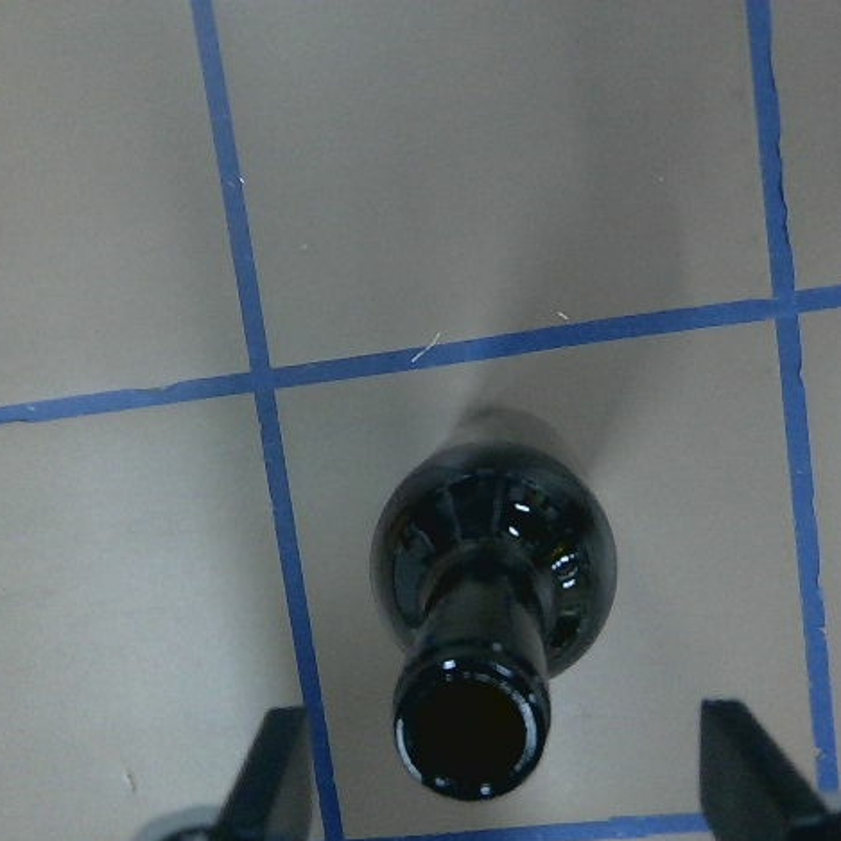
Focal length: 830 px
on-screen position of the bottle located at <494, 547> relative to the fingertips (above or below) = above
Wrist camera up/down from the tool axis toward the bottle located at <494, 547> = up
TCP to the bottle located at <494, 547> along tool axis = 50 mm
